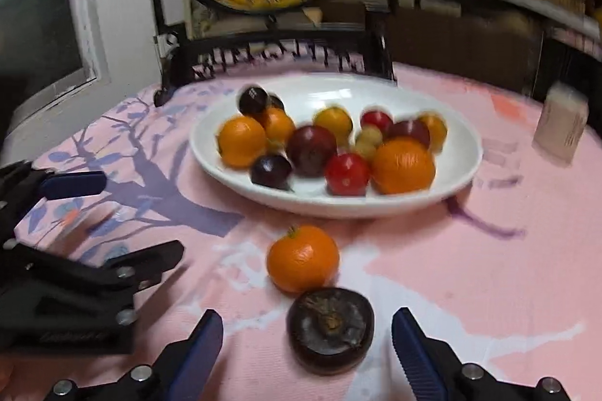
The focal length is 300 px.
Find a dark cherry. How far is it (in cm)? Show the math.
Pixel: (270, 171)
Edge pixels: (252, 165), (290, 174)
Size in the image = √((290 - 252)² + (174 - 165)²) = 39 px
True size ≈ 2.6 cm
Distance = focal length × true size / size in the image = 300 × 2.6 / 39 = 20.0 cm
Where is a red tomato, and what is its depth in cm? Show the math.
Pixel: (348, 171)
Edge pixels: (325, 174), (369, 174)
Size in the image = 369 - 325 = 44 px
True size ≈ 2.9 cm
Distance = focal length × true size / size in the image = 300 × 2.9 / 44 = 19.8 cm
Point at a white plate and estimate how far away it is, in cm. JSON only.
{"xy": [305, 95], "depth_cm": 32.7}
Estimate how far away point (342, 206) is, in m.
0.159
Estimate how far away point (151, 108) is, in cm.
41.0
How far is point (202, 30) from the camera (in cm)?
117.2
